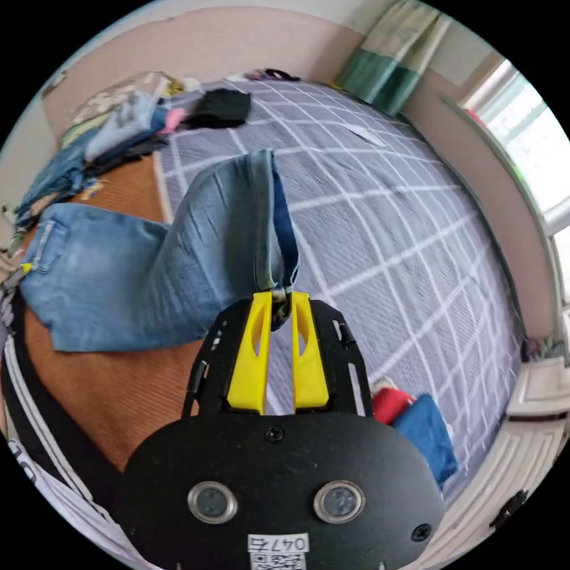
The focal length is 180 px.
Operator: distance from camera to the point at 156,355?
Robot: 0.255 meters.
Operator: The point at 272,427 is how far from the camera?
Robot: 0.044 meters.
Operator: Taking depth into account, what's the distance between the point at 168,365 and the point at 284,173?
Robot: 0.488 meters.
